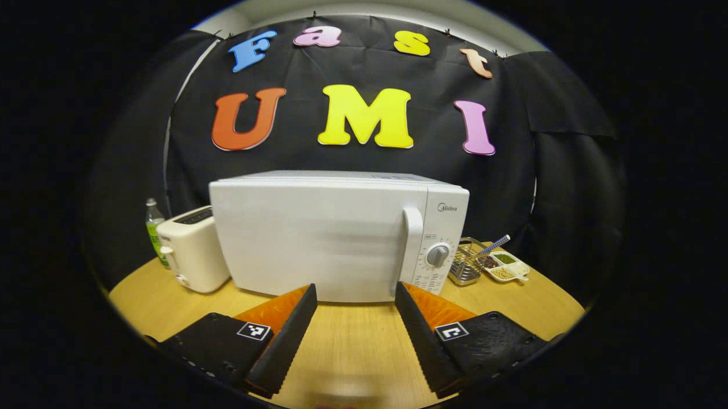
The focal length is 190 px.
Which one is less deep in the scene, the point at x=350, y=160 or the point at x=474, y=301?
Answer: point at x=474, y=301
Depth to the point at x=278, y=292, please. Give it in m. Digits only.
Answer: 0.288
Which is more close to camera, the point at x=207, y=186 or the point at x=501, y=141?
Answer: point at x=207, y=186
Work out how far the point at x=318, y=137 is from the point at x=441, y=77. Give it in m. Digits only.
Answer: 0.669
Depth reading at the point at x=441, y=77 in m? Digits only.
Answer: 0.610
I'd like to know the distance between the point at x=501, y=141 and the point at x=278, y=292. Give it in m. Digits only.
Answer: 1.064
